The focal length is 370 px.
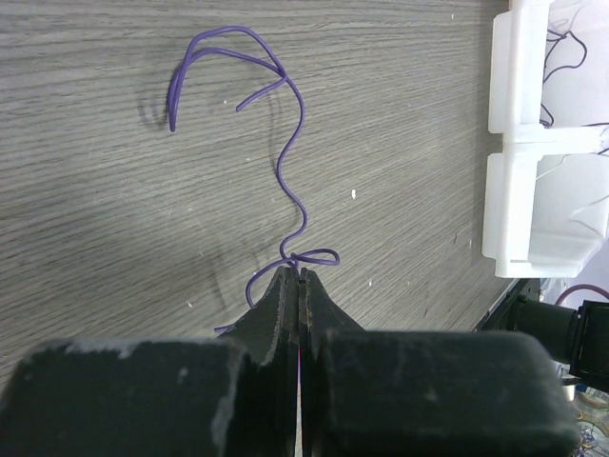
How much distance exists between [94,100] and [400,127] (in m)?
0.184

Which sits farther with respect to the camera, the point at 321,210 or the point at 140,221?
the point at 321,210

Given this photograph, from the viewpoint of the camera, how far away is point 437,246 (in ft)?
0.994

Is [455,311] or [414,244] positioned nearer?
[414,244]

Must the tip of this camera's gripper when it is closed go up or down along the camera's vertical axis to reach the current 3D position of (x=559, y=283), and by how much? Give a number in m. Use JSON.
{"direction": "down", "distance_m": 0.067}

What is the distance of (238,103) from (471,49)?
0.242 metres

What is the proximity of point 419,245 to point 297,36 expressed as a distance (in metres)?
0.173

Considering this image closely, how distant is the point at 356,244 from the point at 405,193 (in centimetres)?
6.1

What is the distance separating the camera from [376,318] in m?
0.253

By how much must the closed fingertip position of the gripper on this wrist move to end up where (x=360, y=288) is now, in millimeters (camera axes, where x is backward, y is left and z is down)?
(-87, -38, 18)

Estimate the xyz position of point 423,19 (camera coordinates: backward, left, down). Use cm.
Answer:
(-25.2, -8.1, -14.4)

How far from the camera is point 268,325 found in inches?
3.40

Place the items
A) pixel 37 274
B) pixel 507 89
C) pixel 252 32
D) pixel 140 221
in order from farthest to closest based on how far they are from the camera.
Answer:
pixel 507 89 → pixel 252 32 → pixel 140 221 → pixel 37 274

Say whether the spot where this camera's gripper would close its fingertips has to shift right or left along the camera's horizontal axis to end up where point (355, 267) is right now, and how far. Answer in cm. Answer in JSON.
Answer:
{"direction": "right", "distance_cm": 3.4}

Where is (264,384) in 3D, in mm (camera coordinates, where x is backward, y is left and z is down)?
(-46, 5, 19)

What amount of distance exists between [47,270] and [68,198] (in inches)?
0.94

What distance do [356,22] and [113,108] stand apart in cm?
14.3

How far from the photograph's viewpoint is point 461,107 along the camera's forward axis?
0.305 meters

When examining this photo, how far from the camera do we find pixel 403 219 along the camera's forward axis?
0.863 ft

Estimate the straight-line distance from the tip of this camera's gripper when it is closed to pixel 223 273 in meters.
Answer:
0.036

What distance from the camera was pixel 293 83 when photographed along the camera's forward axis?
17.9cm

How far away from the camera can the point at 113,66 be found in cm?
12.4

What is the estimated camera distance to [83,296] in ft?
0.413

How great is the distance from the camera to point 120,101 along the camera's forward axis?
0.416 feet

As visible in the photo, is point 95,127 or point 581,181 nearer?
point 95,127

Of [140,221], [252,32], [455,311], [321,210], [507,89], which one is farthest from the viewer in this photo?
[455,311]

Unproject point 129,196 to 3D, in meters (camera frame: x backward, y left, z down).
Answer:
(-0.133, 0.063, -0.012)
